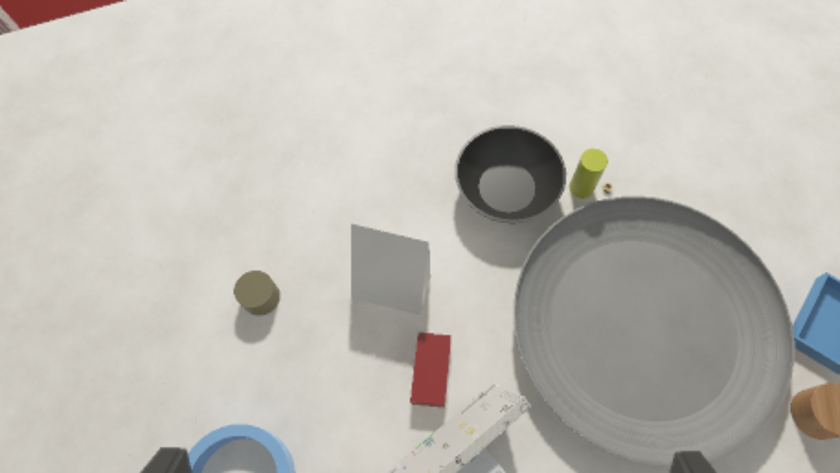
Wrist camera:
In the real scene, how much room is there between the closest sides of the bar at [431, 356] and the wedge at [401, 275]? 2 cm
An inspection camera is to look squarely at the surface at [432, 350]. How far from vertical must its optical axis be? 0°
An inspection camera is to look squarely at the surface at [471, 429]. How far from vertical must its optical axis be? 65°
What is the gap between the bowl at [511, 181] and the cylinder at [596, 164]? 1 cm
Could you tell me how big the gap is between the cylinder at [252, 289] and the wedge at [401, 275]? 7 cm
